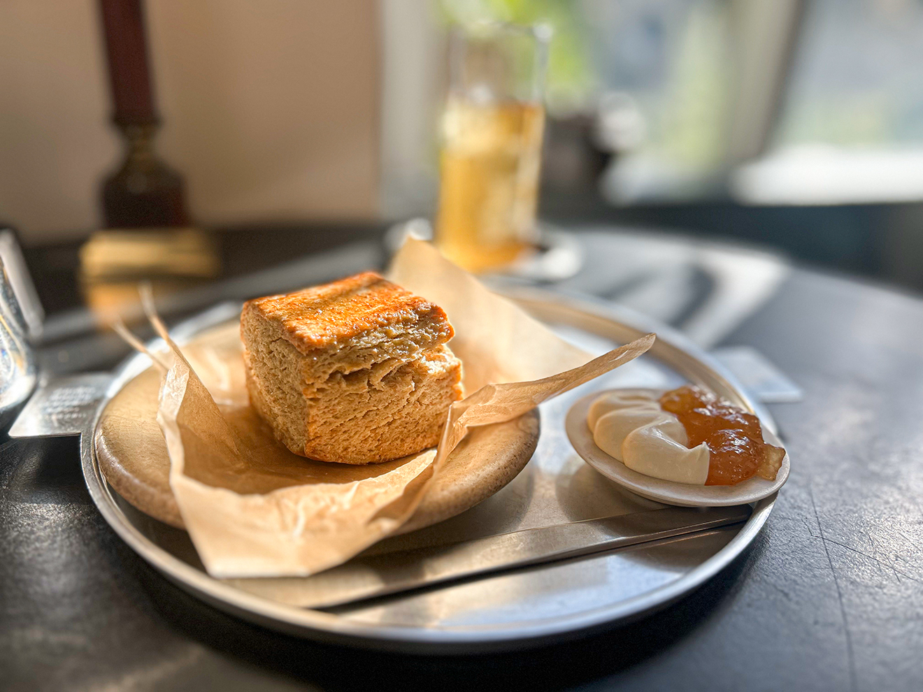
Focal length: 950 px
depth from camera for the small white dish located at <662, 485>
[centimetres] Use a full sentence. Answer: The estimated depth of the small white dish located at <662, 485> from the camera is 34.2 cm.
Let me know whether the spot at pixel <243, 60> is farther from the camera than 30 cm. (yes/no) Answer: Yes
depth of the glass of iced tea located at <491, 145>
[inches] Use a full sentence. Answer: The distance from the camera to the glass of iced tea located at <491, 145> is 22.7 in.
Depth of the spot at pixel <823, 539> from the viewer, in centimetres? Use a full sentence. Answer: The camera sees the spot at pixel <823, 539> at a depth of 34.4 cm.
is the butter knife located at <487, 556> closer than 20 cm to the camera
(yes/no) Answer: No
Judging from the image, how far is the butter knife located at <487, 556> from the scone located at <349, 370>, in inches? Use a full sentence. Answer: The butter knife located at <487, 556> and the scone located at <349, 370> sit about 3.4 in from each other.
